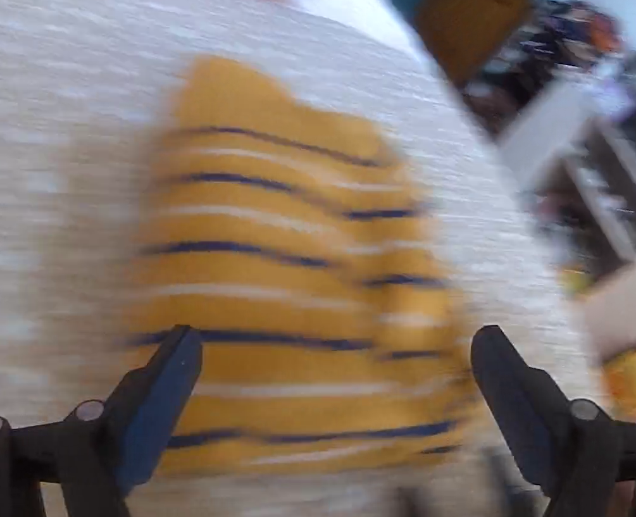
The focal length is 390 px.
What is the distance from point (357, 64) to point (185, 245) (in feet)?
1.381

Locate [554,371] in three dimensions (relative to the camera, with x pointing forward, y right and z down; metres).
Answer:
(0.343, 0.245, 0.125)

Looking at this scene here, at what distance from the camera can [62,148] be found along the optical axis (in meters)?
0.209

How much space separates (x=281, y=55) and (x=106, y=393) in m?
0.382

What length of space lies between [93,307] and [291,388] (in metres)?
0.110

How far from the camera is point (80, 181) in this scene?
0.681 ft

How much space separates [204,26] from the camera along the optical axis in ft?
1.165

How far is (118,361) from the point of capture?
6.82 inches

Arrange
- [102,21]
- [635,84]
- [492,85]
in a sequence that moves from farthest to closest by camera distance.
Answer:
[492,85], [635,84], [102,21]

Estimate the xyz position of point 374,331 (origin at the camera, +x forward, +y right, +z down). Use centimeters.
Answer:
(20.7, 3.0, 4.0)

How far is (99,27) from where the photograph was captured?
0.274 metres

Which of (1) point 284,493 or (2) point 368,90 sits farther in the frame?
(2) point 368,90

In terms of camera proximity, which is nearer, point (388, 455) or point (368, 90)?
point (388, 455)

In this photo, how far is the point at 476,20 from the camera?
90.66 inches

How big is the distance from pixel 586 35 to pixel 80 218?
2.477 metres

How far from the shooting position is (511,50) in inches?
80.04

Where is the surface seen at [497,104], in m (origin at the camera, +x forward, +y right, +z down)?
(2.132, 1.138, -0.963)

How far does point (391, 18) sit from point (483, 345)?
2.896 ft

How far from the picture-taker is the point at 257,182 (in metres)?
0.201

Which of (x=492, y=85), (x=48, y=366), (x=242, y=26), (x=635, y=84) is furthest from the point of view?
(x=492, y=85)

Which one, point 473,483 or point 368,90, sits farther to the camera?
point 368,90

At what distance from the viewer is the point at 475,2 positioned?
229.9 centimetres

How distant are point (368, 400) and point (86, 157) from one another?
0.225 metres
